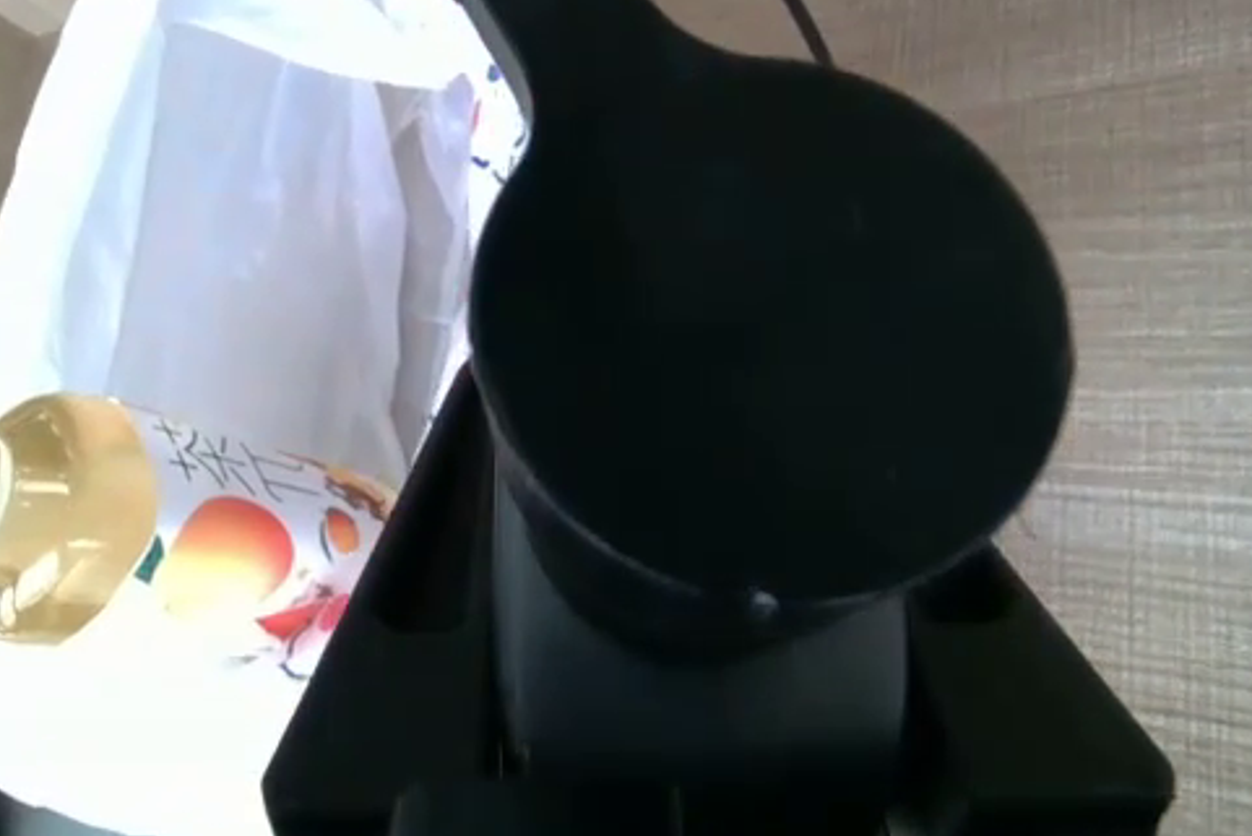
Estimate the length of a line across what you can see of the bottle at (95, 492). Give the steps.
Actual size: about 6.6 cm
Edges: (51, 643), (122, 406)
Size in the image = sqrt((122 - 51)^2 + (643 - 406)^2) = 247 px
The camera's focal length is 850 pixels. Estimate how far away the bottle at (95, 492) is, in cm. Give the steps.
Distance = focal length * actual size / size in the image = 850 * 6.6 / 247 = 22.7 cm
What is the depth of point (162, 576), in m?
0.230
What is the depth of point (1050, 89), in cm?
24.9
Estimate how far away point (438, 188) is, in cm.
36.9
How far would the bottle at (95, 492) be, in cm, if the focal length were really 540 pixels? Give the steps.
Distance = focal length * actual size / size in the image = 540 * 6.6 / 247 = 14.4 cm
